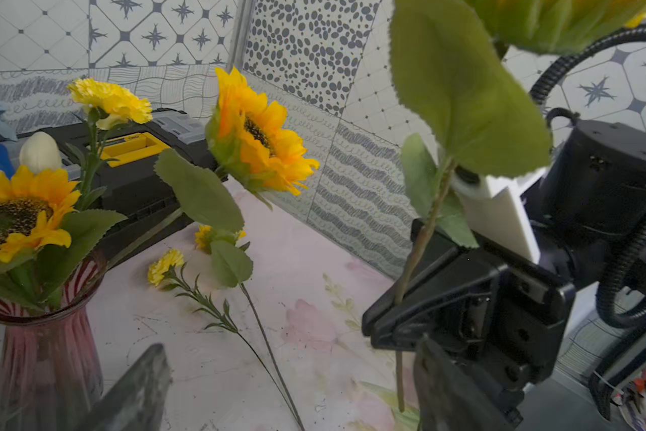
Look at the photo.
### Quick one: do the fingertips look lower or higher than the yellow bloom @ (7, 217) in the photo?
lower

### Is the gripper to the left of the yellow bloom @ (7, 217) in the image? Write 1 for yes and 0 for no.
0

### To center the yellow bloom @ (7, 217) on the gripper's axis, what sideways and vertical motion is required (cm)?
20.9 cm left, 5.5 cm down

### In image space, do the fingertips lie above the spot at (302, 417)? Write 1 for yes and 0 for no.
1

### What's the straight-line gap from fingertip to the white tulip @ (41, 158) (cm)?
34.8 cm

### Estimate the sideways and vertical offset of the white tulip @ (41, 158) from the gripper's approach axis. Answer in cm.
24.6 cm left, 5.5 cm down

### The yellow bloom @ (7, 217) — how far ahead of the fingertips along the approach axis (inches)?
5.7 in

